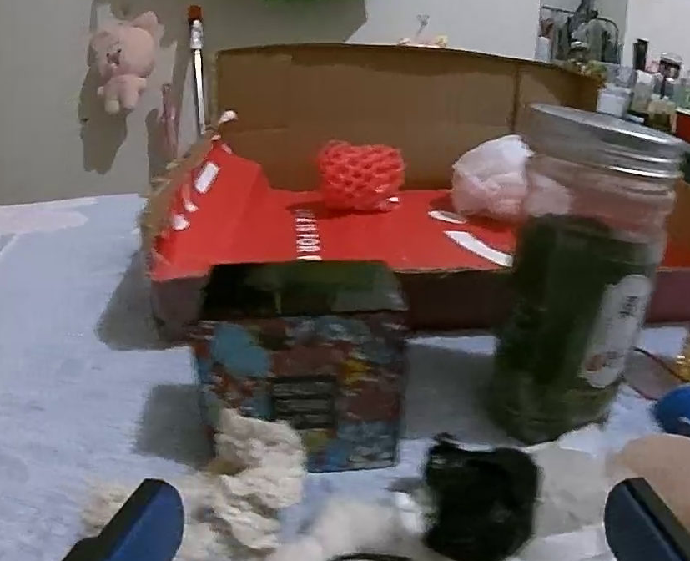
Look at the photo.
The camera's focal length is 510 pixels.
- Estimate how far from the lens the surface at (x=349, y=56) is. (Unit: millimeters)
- approx. 430 mm
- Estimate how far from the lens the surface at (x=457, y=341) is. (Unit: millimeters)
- approx. 251 mm
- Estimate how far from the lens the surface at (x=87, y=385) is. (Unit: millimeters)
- approx. 214 mm
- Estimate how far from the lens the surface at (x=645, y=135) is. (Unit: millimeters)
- approx. 133 mm
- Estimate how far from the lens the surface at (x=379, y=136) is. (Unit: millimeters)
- approx. 465 mm
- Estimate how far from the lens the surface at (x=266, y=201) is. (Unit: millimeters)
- approx. 435 mm
